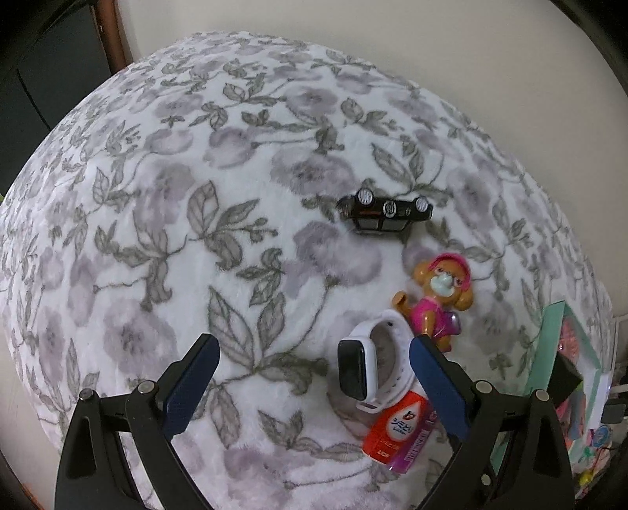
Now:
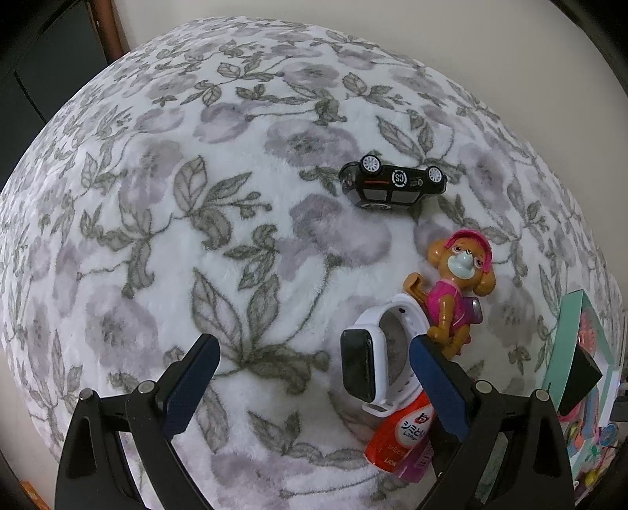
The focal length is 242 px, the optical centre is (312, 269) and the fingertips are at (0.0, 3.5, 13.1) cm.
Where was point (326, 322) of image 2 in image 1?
[324, 333]
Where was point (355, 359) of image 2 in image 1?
[349, 365]
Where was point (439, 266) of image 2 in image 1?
[424, 285]
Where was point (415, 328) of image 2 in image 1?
[402, 338]
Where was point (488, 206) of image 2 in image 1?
[473, 227]
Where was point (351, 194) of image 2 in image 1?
[347, 222]
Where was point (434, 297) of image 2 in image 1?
[418, 313]
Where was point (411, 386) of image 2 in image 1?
[398, 388]
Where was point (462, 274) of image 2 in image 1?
[443, 292]
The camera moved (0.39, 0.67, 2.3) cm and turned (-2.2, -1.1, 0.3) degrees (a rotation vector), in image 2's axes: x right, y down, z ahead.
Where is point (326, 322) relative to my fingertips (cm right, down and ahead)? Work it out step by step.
In image 1: (324, 333)
Lens distortion: small
Corrected for the turn = (324, 333) rotated by (2.2, 1.1, -0.3) degrees = (329, 323)
Shift in x = 329 - 326 = 3 px, too small to triangulate
Depth by eye: about 13.2 cm
Right of the camera = (x - centre x) * depth / focal length = (326 - 312) * 13.2 / 242 = 0.8 cm
Down from the camera = (y - centre y) * depth / focal length = (322 - 269) * 13.2 / 242 = 2.9 cm
Offset = (right, down, depth) - fingertips = (0.8, 2.9, 13.2) - (0.0, 3.5, 13.1) = (0.8, -0.6, 0.1) cm
Is that point where the fingertips would close? yes
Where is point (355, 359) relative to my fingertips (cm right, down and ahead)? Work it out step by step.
In image 1: (349, 365)
Lens distortion: small
Corrected for the turn = (349, 365) rotated by (2.2, 1.1, -0.3) degrees = (354, 354)
Shift in y = 354 - 359 = -5 px, too small to triangulate
Depth by eye: about 11.1 cm
Right of the camera: about 2.1 cm
Down from the camera: about 4.4 cm
Offset = (right, down, depth) - fingertips = (2.1, 4.4, 11.1) - (0.0, 3.5, 13.1) = (2.1, 0.9, -2.0) cm
Is that point where the fingertips would close? maybe
